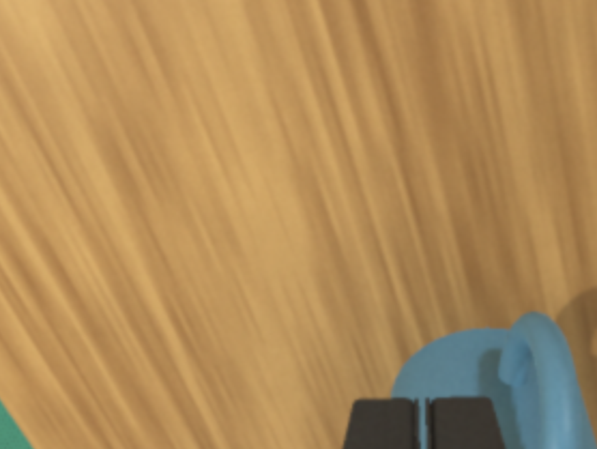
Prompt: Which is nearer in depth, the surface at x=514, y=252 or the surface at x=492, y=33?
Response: the surface at x=492, y=33

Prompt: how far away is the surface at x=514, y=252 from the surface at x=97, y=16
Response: 6 inches

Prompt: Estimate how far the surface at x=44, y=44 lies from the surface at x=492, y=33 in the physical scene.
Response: 5 inches

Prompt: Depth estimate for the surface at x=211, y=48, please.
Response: 8 inches

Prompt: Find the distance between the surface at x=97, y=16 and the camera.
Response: 8 inches

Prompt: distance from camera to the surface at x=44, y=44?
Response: 8 inches

